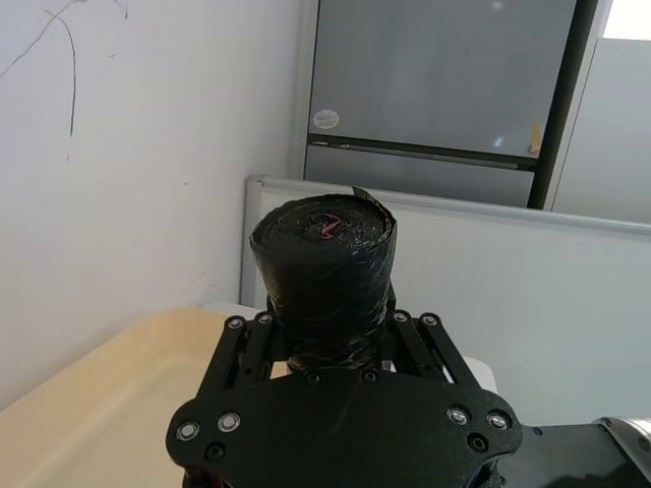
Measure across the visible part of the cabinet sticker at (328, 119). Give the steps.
Actual size ~ 7.7 cm
Edges: (312, 119), (339, 119)
Size in pixels = 339 - 312 = 27 px
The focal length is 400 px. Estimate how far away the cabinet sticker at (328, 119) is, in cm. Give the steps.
Distance from the camera = focal length * actual size / size in pixels = 400 * 7.7 / 27 = 114.1 cm
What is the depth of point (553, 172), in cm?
104.2
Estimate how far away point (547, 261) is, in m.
0.79
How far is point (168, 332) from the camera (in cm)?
55.3
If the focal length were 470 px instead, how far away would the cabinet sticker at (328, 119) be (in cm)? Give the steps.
Distance from the camera = focal length * actual size / size in pixels = 470 * 7.7 / 27 = 134.0 cm
